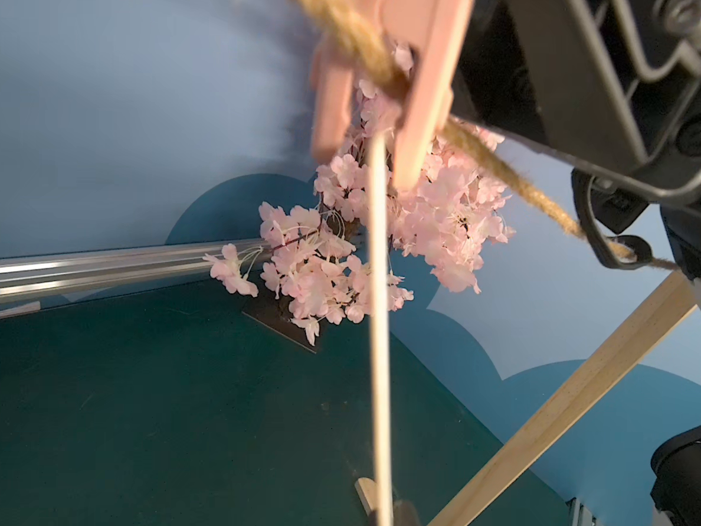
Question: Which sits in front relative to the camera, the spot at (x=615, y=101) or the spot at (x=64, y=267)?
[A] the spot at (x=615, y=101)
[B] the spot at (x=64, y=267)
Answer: [A] the spot at (x=615, y=101)

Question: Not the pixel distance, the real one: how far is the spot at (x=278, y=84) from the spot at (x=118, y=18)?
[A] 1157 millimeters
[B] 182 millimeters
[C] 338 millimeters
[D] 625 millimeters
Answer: [B] 182 millimeters

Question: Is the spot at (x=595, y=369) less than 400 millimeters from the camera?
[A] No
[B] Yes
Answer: [B] Yes

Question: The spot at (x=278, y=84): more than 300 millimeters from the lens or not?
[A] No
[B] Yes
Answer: [B] Yes

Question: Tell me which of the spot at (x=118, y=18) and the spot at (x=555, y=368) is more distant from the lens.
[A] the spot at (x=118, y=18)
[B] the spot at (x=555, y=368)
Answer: [B] the spot at (x=555, y=368)

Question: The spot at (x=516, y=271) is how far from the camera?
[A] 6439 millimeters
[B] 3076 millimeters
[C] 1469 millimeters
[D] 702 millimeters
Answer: [D] 702 millimeters

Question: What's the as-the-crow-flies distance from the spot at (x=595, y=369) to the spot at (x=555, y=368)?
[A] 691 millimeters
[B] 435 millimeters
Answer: [B] 435 millimeters

